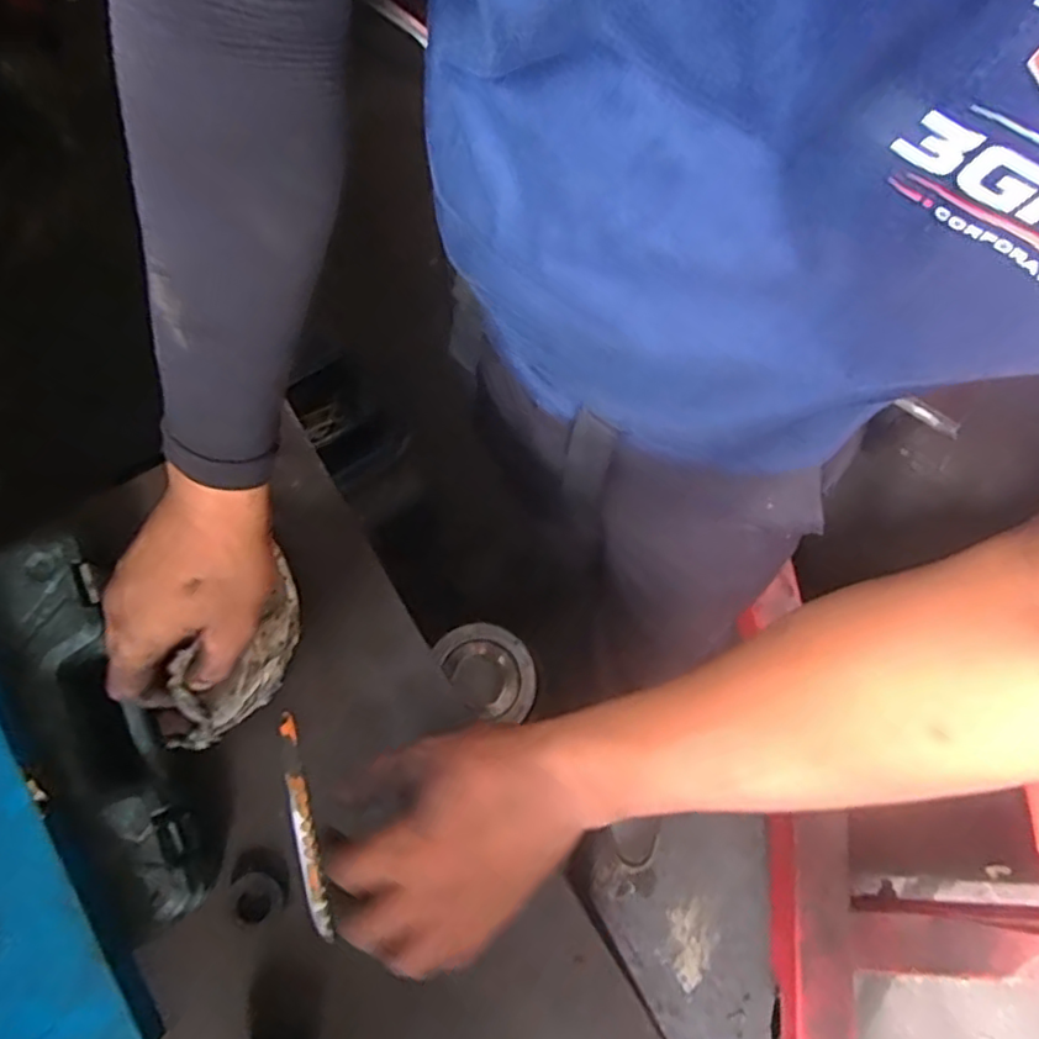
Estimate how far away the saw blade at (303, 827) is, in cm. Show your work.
Endpoints: (281, 715), (326, 941)
True size: about 16.1 cm
Size in the image = sqrt((326 - 281)^2 + (941 - 715)^2) = 230 px
Focal length: about 750 px
Depth = focal length * true size / size in the image = 750 * 16.1 / 230 = 52.5 cm
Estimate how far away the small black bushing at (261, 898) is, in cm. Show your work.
Endpoints: (232, 895), (286, 895)
True size: about 3.6 cm
Size in the image = 286 - 232 = 54 px
Depth = focal length * true size / size in the image = 750 * 3.6 / 54 = 50.0 cm
